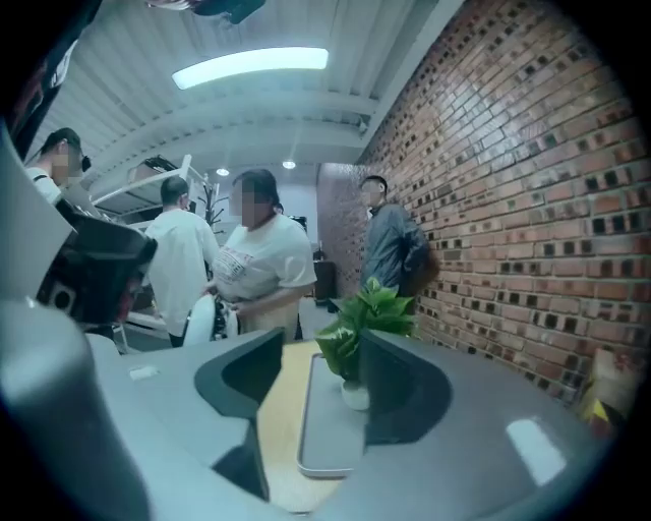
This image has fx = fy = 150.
Find the distance between point (251, 258) and the camera.
0.612 metres
Depth to point (386, 281), please.
0.949 metres
Who's farther from the camera here, point (331, 348) or point (377, 200)?
Point (377, 200)
Depth estimate for point (226, 145), please.
1.544 metres
Point (368, 196) vs point (289, 226): how much deeper into the scene is the first?
0.421 metres
